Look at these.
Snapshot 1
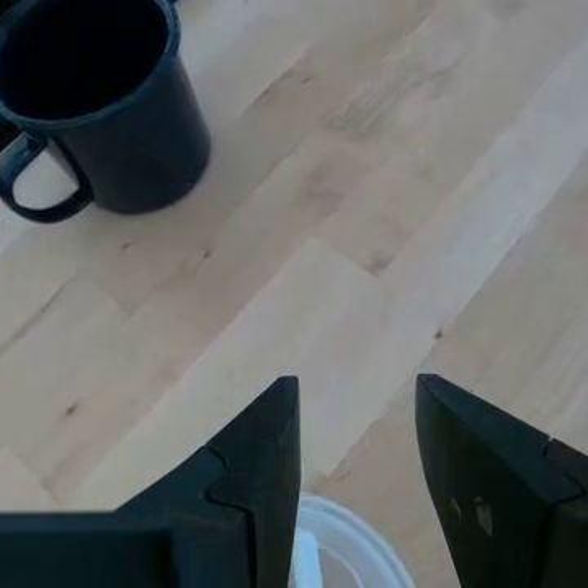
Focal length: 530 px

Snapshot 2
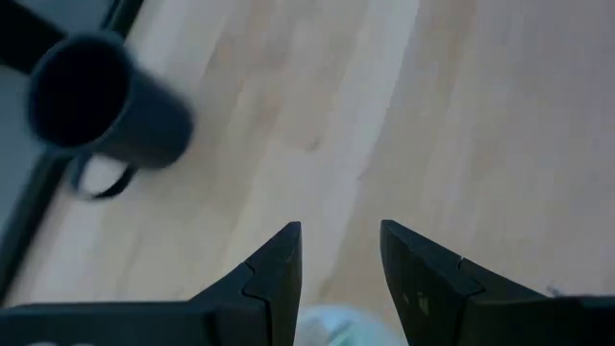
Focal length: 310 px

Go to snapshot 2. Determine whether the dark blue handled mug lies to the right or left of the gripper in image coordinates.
Left.
